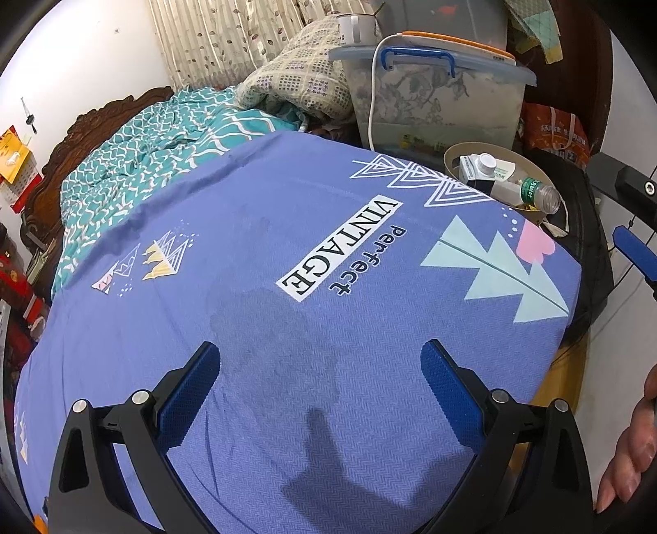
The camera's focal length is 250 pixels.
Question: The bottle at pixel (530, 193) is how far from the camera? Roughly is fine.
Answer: 249 millimetres

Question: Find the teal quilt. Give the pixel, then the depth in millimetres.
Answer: (155, 153), 874 millimetres

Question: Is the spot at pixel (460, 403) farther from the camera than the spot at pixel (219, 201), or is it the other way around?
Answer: the spot at pixel (219, 201)

